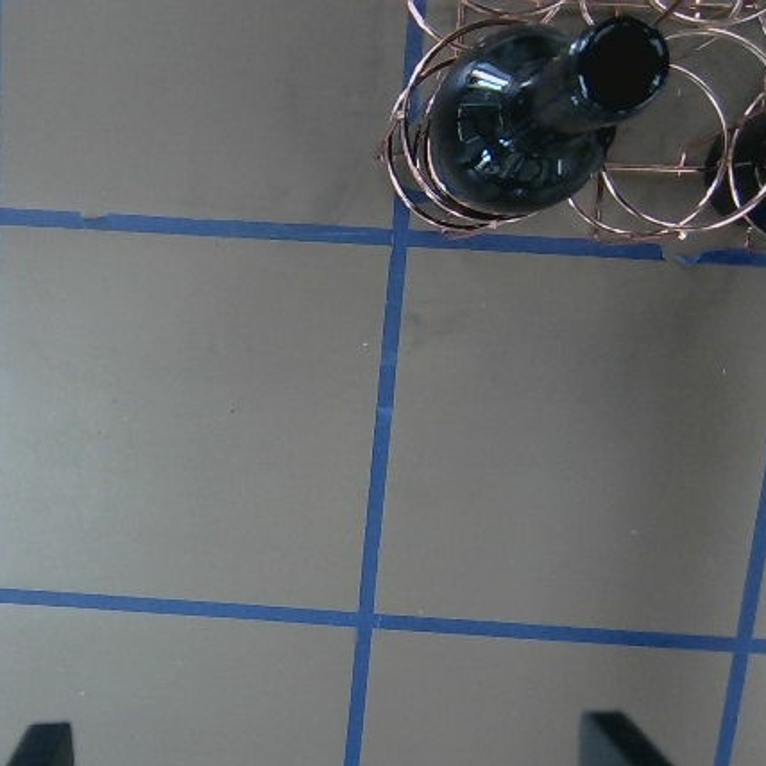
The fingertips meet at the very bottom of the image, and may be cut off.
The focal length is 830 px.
Q: left or right for the bottle near x=525, y=111
A) right
B) left
A: A)
Q: vertical offset of the bottle near x=525, y=111 from the tool axis in the gripper frame?
A) 155mm up
B) 155mm down
A: A)
Q: Question for the scene: gripper goes 300mm ahead in its facing direction — is the bottle near x=525, y=111 still beyond it?
A) No
B) Yes
A: A)
